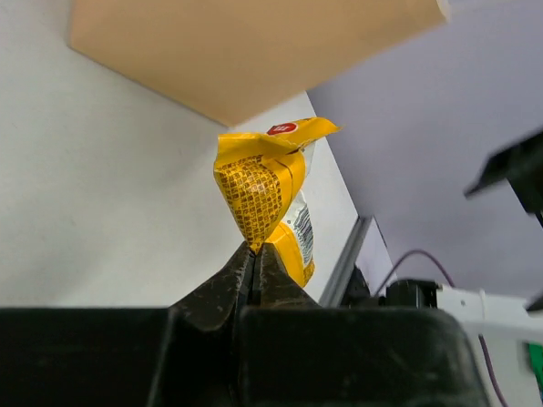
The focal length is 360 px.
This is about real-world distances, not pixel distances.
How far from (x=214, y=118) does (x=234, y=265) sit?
35.5cm

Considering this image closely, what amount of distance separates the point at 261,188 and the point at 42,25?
284 millimetres

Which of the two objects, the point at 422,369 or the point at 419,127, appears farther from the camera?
the point at 419,127

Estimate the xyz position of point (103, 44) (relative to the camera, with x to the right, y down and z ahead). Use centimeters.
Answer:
(-14.2, -13.4, 30.1)

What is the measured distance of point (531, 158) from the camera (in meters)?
0.26

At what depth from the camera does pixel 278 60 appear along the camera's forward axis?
13.00 inches

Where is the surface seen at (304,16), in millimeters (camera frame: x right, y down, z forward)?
(26, -146, 280)

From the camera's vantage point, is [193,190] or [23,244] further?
[193,190]

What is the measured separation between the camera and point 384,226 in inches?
32.91

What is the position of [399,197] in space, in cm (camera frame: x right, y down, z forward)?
(28.3, -1.4, 78.9)

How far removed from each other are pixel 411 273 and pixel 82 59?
2.652ft

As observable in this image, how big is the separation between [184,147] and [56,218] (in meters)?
0.16

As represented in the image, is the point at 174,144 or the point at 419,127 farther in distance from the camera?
the point at 419,127

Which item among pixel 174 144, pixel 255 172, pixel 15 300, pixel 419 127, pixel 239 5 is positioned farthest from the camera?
pixel 419 127

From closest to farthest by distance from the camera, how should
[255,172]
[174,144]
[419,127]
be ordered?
[255,172] → [174,144] → [419,127]

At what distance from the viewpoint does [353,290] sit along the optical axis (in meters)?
0.66

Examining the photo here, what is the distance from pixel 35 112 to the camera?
27.1cm

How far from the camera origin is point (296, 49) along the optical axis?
317 mm

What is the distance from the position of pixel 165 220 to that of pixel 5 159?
139 mm

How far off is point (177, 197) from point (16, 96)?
0.16 m

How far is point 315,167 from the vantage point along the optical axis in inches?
26.11

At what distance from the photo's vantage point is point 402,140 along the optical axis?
2.400 ft

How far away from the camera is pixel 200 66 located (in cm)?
33.5
